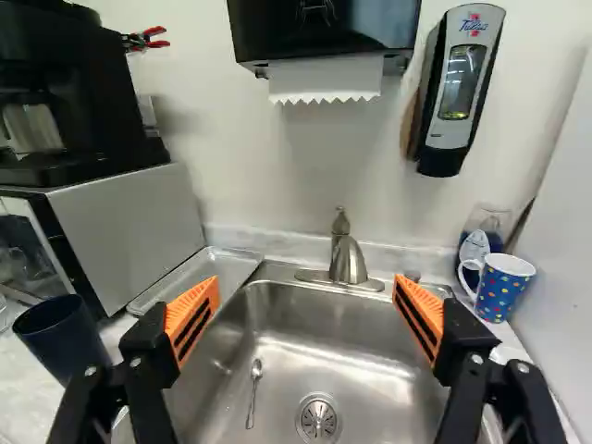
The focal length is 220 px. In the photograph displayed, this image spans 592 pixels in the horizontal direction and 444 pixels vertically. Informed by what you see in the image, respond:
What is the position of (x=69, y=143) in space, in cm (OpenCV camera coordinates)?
(-51.5, -19.2, 47.0)

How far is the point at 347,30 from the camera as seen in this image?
318mm

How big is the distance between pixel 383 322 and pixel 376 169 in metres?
0.41

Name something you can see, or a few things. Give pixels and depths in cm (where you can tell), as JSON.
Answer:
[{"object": "clear rectangular tray", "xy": [205, 270]}, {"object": "steel sink", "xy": [288, 319], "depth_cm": 67.7}, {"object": "blue polka-dotted mug", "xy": [508, 288], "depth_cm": 45.3}, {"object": "dark blue cylindrical cup", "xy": [67, 341], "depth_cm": 32.4}]

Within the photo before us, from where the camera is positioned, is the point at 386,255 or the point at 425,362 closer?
the point at 425,362

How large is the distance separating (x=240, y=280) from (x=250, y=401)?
1.007ft

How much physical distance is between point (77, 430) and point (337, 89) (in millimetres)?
459

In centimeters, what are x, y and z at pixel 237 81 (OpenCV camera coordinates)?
(-18.0, -40.0, 58.8)

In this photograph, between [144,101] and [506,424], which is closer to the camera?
[506,424]

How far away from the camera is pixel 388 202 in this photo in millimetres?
625

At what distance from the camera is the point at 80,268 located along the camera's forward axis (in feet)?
1.41

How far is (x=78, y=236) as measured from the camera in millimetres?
419

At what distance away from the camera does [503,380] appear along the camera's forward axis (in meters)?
0.10

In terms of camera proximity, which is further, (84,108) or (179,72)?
(179,72)

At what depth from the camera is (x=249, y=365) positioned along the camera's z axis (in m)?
0.63

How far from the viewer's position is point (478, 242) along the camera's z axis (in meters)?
0.53

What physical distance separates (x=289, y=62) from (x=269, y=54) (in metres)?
0.04

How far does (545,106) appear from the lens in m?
0.44
